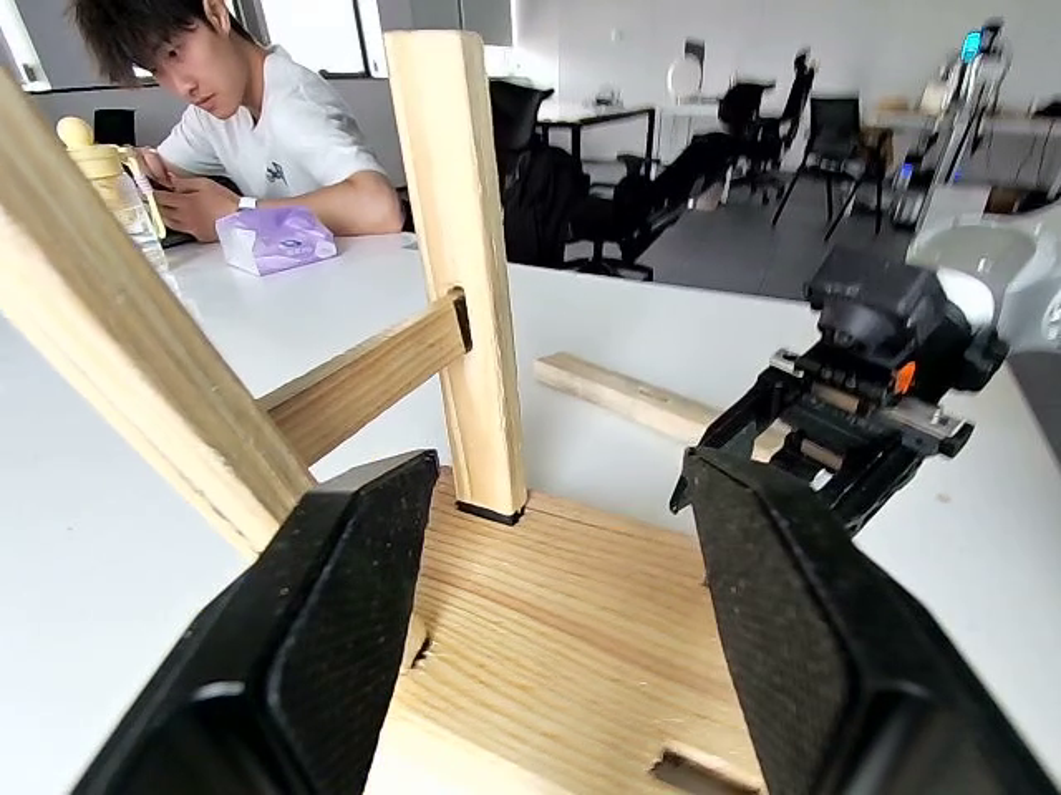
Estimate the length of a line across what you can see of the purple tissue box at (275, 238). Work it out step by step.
Real span ~ 8.0 cm
Endpoints: (269, 209), (283, 269)
Apparent span = sqrt((283 - 269)**2 + (269 - 209)**2) = 62 px
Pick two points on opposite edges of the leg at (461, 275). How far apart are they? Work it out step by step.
Real span ~ 3.4 cm
Endpoints: (428, 281), (505, 269)
Apparent span = sqrt((505 - 428)**2 + (281 - 269)**2) = 78 px
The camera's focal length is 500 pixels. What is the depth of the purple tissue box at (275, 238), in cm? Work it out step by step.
Distance = focal length * real span / apparent span = 500 * 8.0 / 62 = 64.5 cm
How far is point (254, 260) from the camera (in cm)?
65.3
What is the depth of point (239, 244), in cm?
66.5
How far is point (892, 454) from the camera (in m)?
0.201
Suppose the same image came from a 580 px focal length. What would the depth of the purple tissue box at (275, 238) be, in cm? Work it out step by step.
Distance = focal length * real span / apparent span = 580 * 8.0 / 62 = 74.8 cm
